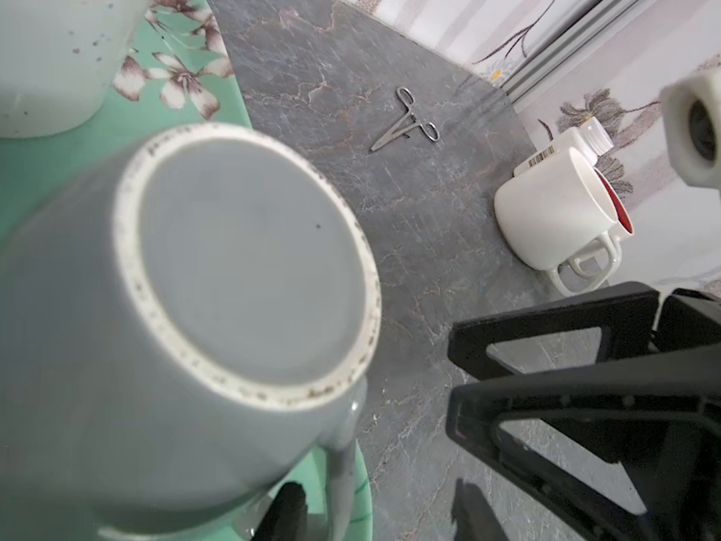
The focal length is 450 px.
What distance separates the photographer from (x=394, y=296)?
0.904ft

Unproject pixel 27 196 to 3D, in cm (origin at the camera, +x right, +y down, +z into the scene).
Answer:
(-11.4, -2.4, 15.9)

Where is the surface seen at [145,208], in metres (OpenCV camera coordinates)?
(-0.032, -0.009, 0.067)

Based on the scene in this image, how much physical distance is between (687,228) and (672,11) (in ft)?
0.995

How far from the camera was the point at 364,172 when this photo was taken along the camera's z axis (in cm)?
31.3

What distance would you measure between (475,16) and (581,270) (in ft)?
1.207

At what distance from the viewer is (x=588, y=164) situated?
1.408 ft

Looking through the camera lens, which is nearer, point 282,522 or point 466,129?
point 282,522

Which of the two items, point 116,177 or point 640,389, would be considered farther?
point 640,389

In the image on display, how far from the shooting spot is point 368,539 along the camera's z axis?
0.170m

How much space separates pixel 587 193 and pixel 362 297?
14.04 inches

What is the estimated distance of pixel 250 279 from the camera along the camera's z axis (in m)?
0.076

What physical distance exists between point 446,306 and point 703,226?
1.793ft

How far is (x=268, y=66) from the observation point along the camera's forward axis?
29.1 cm

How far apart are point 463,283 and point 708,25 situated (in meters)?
0.592

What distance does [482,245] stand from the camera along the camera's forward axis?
1.291ft

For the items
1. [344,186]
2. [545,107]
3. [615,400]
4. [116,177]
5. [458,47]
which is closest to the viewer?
[116,177]

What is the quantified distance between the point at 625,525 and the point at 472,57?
26.35 inches

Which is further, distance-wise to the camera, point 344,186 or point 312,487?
point 344,186

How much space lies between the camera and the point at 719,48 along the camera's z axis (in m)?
0.587

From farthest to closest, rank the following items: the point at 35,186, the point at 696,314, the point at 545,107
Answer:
the point at 545,107, the point at 35,186, the point at 696,314

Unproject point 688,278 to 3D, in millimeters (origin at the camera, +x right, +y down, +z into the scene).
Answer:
(490, 9, 640)

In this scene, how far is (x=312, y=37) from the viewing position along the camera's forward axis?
1.144ft
